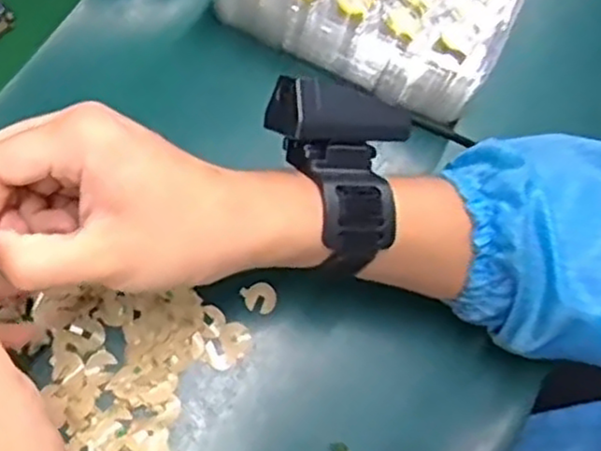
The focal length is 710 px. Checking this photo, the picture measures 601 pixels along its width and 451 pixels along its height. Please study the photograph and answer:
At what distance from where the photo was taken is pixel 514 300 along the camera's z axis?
36.8 cm

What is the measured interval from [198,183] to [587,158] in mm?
207

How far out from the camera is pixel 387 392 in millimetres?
395

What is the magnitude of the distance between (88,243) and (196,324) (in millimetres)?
111

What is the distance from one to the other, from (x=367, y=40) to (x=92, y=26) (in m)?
0.187

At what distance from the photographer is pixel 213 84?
0.476 m

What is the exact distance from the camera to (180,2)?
1.528ft

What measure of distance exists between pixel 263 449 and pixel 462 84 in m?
0.229

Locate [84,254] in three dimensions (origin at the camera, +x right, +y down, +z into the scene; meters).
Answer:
(-0.093, 0.013, 0.296)

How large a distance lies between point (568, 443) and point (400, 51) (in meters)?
0.322

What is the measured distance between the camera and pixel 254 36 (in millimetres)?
462

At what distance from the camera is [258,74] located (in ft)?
1.539

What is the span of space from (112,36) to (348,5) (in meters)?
0.162

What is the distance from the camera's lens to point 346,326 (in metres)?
0.403

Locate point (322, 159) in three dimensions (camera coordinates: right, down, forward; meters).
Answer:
(0.009, -0.033, 0.351)

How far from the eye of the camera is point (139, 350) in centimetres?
38.3

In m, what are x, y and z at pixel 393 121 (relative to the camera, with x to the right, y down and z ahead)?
(0.045, -0.053, 0.366)

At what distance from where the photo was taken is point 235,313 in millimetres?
401
